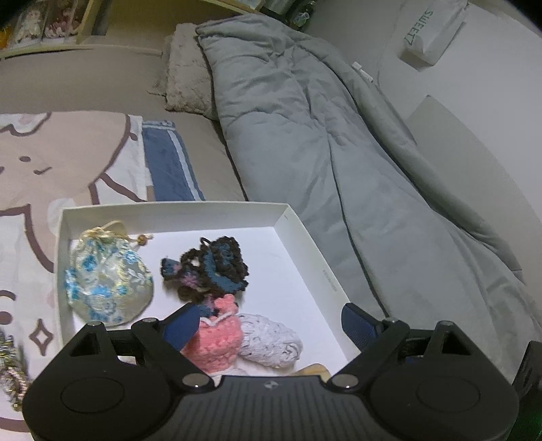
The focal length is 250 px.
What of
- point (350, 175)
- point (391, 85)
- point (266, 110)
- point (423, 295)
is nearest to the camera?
point (423, 295)

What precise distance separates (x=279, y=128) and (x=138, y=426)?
1.643 feet

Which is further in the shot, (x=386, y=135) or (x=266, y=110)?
(x=386, y=135)

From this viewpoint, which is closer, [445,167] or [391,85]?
[445,167]

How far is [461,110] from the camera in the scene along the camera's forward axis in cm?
55.5

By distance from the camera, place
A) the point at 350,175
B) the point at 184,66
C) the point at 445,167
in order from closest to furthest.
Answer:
1. the point at 350,175
2. the point at 184,66
3. the point at 445,167

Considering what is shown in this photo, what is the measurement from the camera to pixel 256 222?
378mm

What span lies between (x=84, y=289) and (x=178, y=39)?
0.753 meters

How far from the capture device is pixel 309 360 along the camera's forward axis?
285 mm

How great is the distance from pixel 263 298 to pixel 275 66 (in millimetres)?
569

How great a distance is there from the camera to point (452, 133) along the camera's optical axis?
1.950ft

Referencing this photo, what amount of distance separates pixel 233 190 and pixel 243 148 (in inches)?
3.37

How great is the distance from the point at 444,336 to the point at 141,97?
2.363ft

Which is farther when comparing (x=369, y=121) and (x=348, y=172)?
(x=369, y=121)

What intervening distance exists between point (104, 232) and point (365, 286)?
0.333 m

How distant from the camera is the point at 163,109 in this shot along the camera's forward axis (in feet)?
1.694

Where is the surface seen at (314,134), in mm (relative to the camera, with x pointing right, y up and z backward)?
(87, 232, -476)

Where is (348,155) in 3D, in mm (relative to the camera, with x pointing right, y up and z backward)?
(142, 172, -432)

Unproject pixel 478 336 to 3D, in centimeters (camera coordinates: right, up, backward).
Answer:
(31.8, -13.6, -27.4)

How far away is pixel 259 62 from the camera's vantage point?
0.503 meters

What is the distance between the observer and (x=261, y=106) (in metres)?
0.469

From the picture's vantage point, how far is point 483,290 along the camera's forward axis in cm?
38.1

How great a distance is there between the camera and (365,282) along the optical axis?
33.9 centimetres
